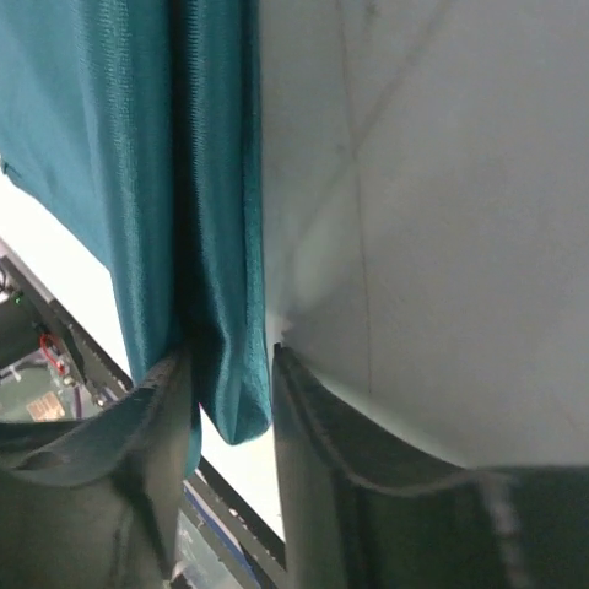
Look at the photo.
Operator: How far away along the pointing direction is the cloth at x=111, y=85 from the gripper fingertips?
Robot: Something like 0.014 metres.
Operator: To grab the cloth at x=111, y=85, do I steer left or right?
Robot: Left, I think.
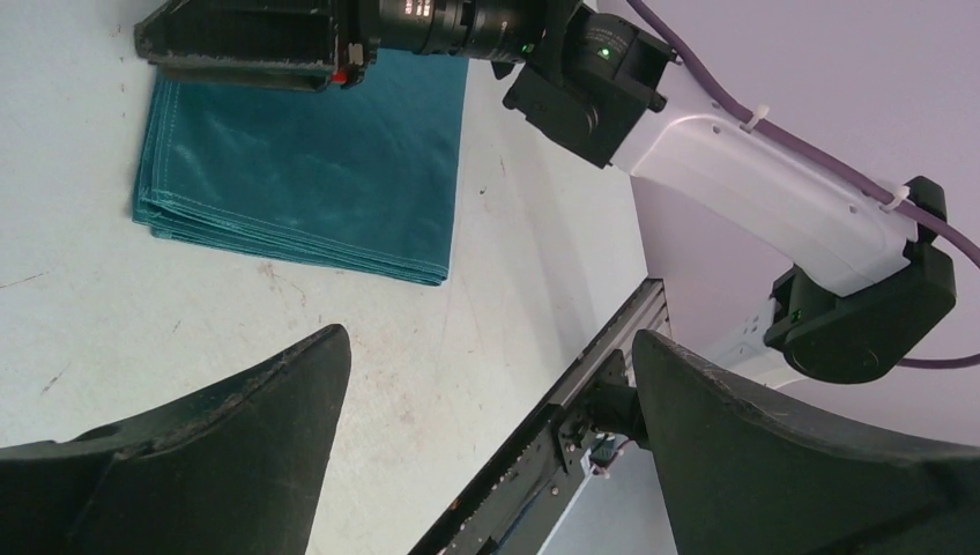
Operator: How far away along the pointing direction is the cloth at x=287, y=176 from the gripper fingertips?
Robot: Something like 0.189 metres.
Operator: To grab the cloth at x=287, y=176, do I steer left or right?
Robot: Left, I think.
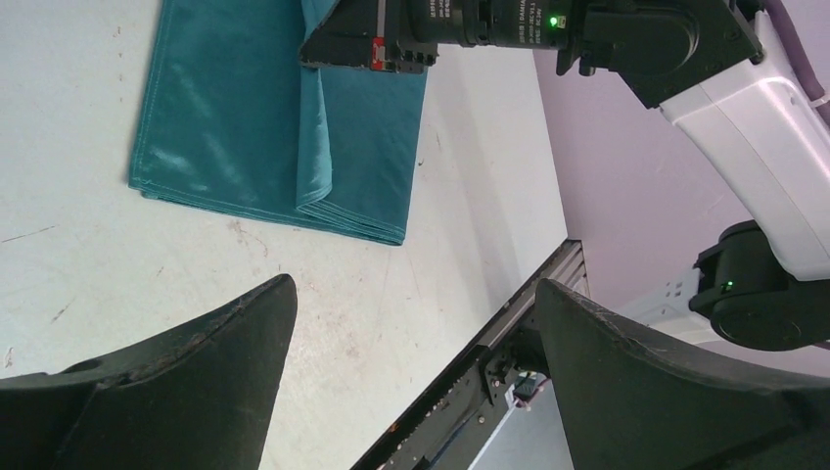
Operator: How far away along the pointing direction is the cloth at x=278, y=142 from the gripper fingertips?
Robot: Something like 0.215 metres.
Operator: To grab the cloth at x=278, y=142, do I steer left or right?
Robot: Left, I think.
